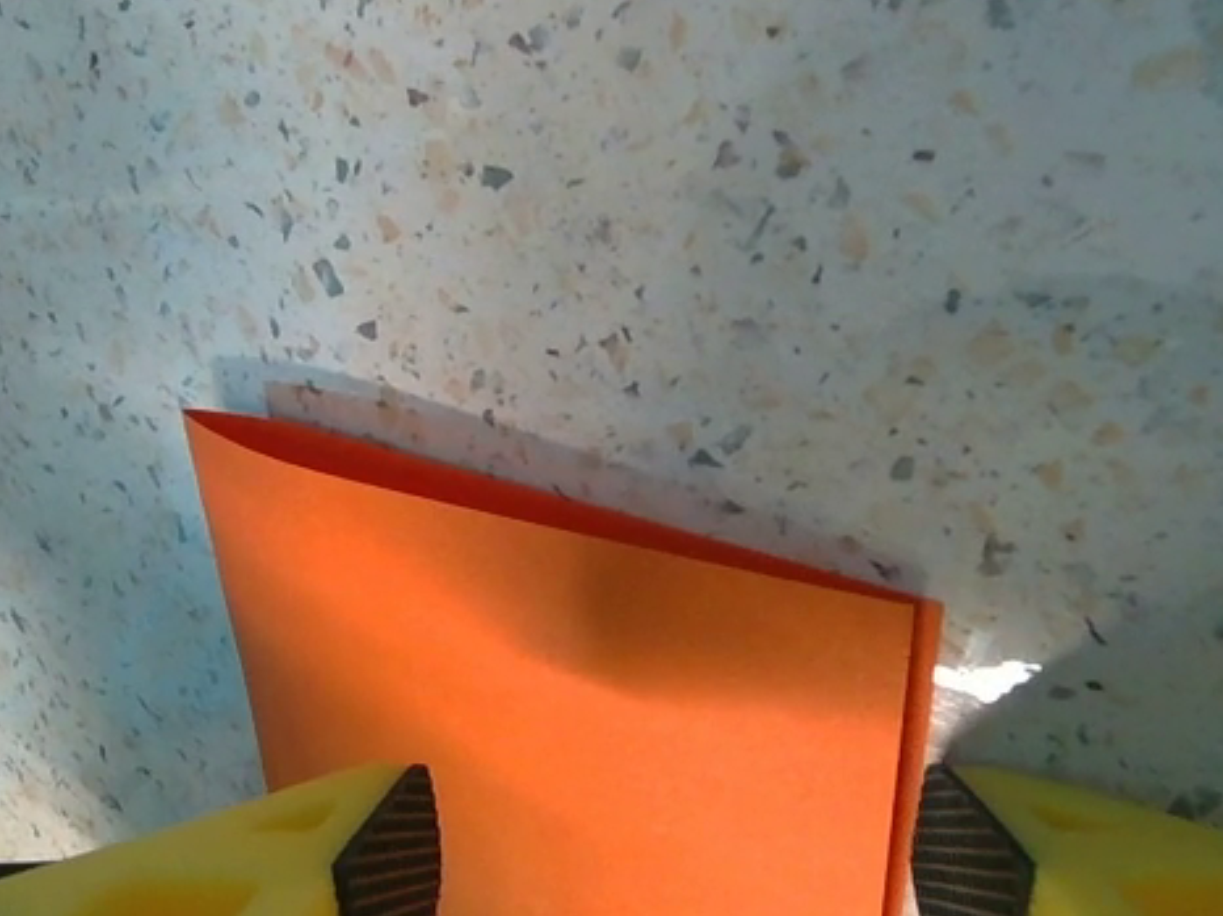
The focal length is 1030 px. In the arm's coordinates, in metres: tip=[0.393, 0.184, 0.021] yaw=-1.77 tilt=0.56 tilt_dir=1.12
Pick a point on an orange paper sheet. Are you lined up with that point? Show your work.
Orange paper sheet: at (665, 723)
Going straight down, the gripper lands at: (736, 751)
Gap right in the image ≈ -0.008 m
Gap up in the image ≈ 0.000 m
Image right, in the arm's axes = (cos(yaw), sin(yaw)) = (cos(-1.77), sin(-1.77)) = (-0.198, -0.980)
Image up, in the arm's axes = (-sin(yaw), cos(yaw)) = (0.980, -0.198)
Move = gap right × image right + gap up × image up = -0.008 × (-0.198, -0.980) + 0.000 × (0.980, -0.198) = (0.002, 0.008) m
Goal = tip + move = (0.393, 0.184) + (0.002, 0.008) = (0.395, 0.192) m
Distance to move = √(0.002² + 0.008²) = 0.008 m
Lined up (within 0.02 m)? 0.008 < 0.02, so yes
